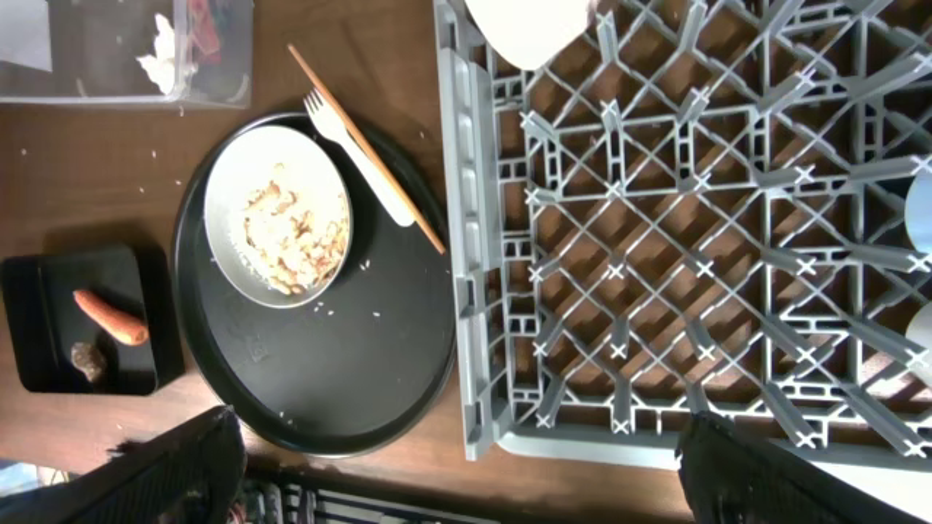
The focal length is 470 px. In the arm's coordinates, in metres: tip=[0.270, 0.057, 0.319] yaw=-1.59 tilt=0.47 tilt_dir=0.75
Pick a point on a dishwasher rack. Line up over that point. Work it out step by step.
Dishwasher rack: pixel (690, 270)
Spot straight below the gripper: (591, 268)
Gap right in the image ≈ 0.076 m
Gap up in the image ≈ 0.002 m
Image right, in the arm's axes = (cos(yaw), sin(yaw)) = (cos(-1.59), sin(-1.59)) = (-0.019, -1.000)
Image up, in the arm's axes = (-sin(yaw), cos(yaw)) = (1.000, -0.019)
Move = gap right * image right + gap up * image up = 0.076 * (-0.019, -1.000) + 0.002 * (1.000, -0.019) = (0.001, -0.076) m
Goal = tip + move = (0.270, 0.057) + (0.001, -0.076) = (0.271, -0.019) m
Length of the move = sqrt(0.001^2 + (-0.076)^2) = 0.076 m
Lined up before moving (within 0.02 m)? 0.076 >= 0.02, so no
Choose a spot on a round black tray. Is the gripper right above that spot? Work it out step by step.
Round black tray: pixel (328, 377)
Spot straight below the gripper: (591, 268)
Gap right in the image ≈ -0.271 m
Gap up in the image ≈ -0.131 m
Image right, in the arm's axes = (cos(yaw), sin(yaw)) = (cos(-1.59), sin(-1.59)) = (-0.019, -1.000)
Image up, in the arm's axes = (-sin(yaw), cos(yaw)) = (1.000, -0.019)
Move = gap right * image right + gap up * image up = -0.271 * (-0.019, -1.000) + (-0.131) * (1.000, -0.019) = (-0.126, 0.273) m
Goal = tip + move = (0.270, 0.057) + (-0.126, 0.273) = (0.144, 0.330) m
Length of the move = sqrt((-0.126)^2 + 0.273^2) = 0.301 m
Lined up (within 0.02 m)? 0.301 >= 0.02, so no
